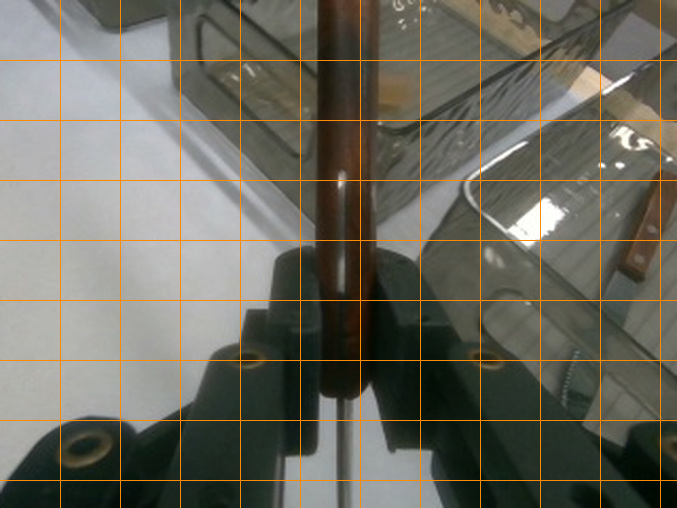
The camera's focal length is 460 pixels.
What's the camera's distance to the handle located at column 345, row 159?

79 millimetres

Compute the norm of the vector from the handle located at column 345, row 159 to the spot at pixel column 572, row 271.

221 millimetres

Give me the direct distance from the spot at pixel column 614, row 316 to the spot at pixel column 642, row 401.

113 millimetres

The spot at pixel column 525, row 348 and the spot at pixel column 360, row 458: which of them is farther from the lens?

The spot at pixel column 525, row 348

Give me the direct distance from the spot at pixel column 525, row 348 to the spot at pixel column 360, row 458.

96 millimetres

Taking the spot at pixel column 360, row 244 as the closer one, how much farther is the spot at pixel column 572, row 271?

178 millimetres

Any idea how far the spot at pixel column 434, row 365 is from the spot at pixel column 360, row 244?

24 millimetres

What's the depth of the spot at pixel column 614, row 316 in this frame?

247 millimetres

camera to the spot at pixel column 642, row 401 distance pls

146 millimetres

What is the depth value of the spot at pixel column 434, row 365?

72 millimetres

